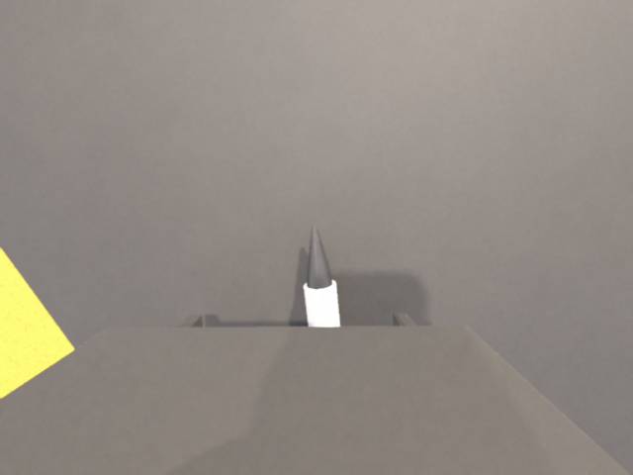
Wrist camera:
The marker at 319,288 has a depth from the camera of 135 mm.
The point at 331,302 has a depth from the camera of 137 mm.
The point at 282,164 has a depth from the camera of 139 mm.
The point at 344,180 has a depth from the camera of 140 mm.
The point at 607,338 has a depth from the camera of 148 mm.
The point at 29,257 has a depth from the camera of 155 mm.
